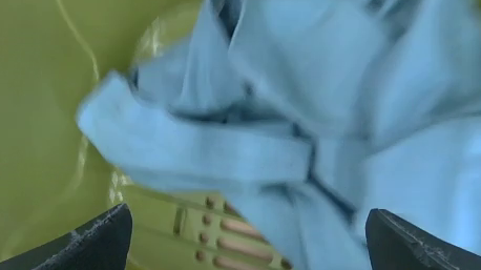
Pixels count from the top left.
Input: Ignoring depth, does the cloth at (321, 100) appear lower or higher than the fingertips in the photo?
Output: Higher.
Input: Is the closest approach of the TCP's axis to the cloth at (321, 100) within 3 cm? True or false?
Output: False.
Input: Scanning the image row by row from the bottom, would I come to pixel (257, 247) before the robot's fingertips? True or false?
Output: True.
